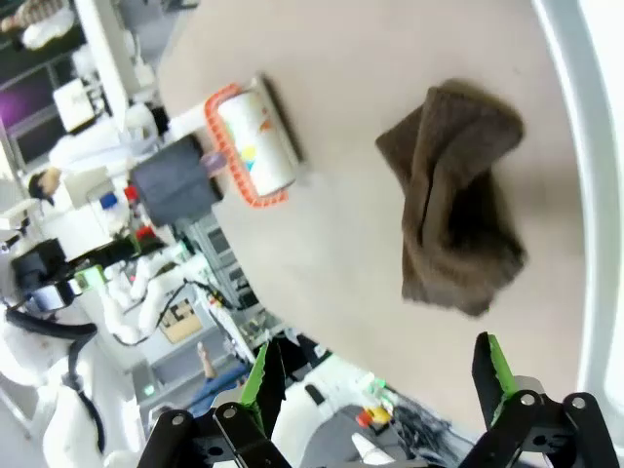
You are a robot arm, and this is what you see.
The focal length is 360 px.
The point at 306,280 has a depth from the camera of 0.535 meters.
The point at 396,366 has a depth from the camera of 0.438 meters.
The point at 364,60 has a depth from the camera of 0.228 meters.
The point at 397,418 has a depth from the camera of 0.775 meters.
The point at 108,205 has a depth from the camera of 4.316 meters.
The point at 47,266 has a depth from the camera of 0.339 meters.
